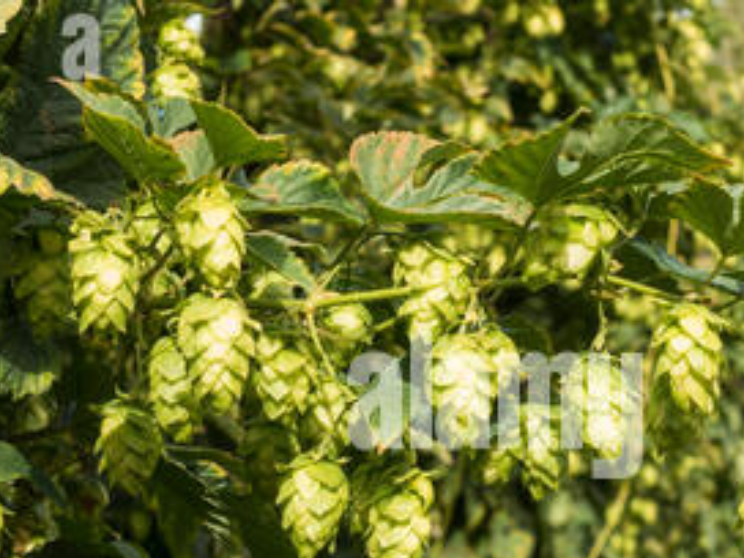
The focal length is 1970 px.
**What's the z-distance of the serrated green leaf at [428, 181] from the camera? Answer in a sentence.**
From the viewpoint of this photo, the serrated green leaf at [428, 181] is 23.5 inches away.

